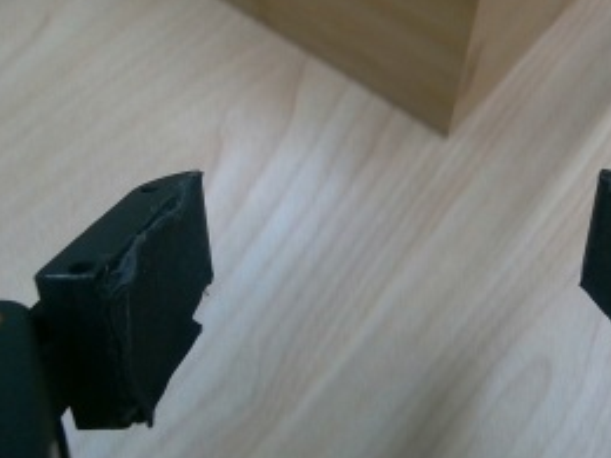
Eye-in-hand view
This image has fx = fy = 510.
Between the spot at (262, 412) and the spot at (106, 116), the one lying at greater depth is the spot at (106, 116).
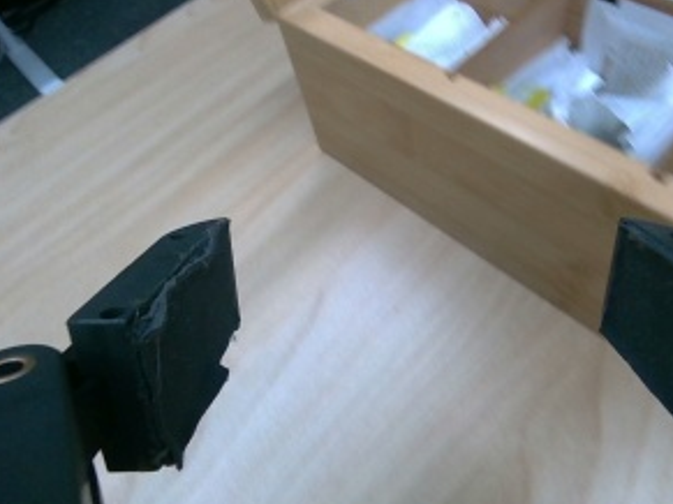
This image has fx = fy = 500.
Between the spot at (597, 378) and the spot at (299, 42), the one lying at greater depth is the spot at (299, 42).
